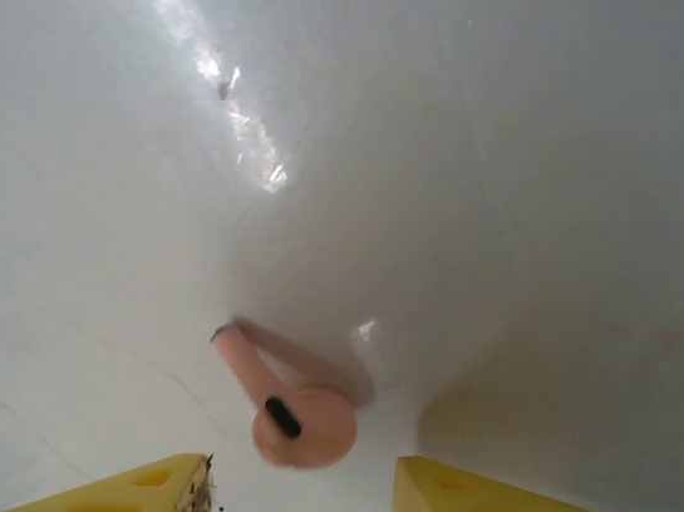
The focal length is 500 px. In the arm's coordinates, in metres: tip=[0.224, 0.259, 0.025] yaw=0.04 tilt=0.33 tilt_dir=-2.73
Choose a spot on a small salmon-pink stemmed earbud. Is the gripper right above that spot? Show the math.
Small salmon-pink stemmed earbud: at (304, 427)
Going straight down, the gripper lands at: (302, 477)
Gap right in the picture ≈ -0.001 m
Gap up in the picture ≈ 0.011 m
Picture right, in the arm's axes = (cos(yaw), sin(yaw)) = (cos(0.04), sin(0.04)) = (0.999, 0.040)
Picture up, in the arm's axes = (-sin(yaw), cos(yaw)) = (-0.040, 0.999)
Move = gap right × picture right + gap up × picture up = -0.001 × (0.999, 0.040) + 0.011 × (-0.040, 0.999) = (-0.001, 0.011) m
Target = tip + move = (0.224, 0.259) + (-0.001, 0.011) = (0.223, 0.270) m
Length of the move = √((-0.001)² + 0.011²) = 0.011 m
Lined up (within 0.02 m)? 0.011 < 0.02, so yes
